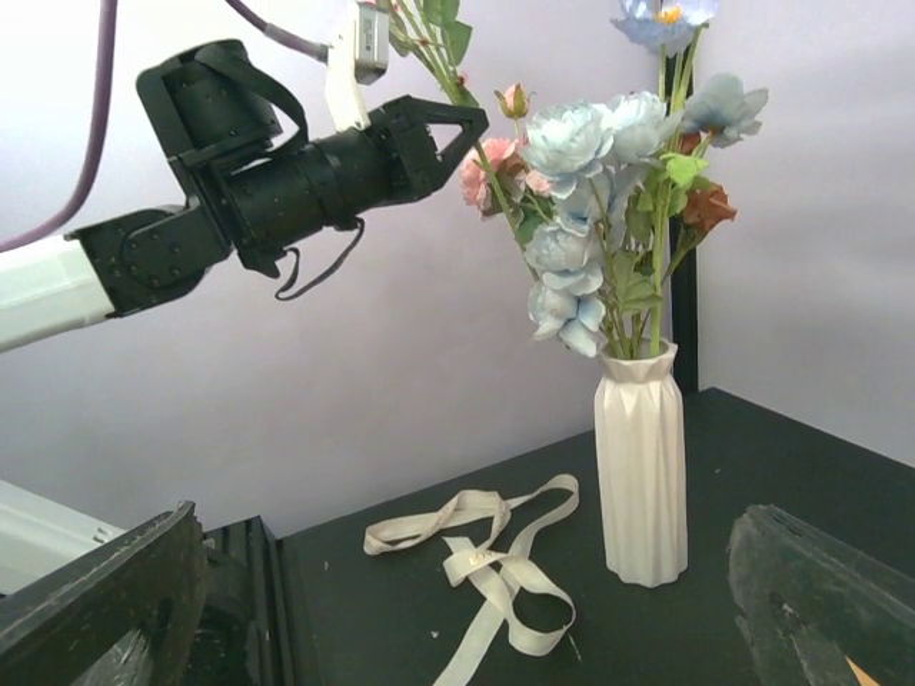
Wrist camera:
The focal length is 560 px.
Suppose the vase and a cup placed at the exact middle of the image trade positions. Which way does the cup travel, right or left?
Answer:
right
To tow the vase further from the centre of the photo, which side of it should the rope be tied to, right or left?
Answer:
right
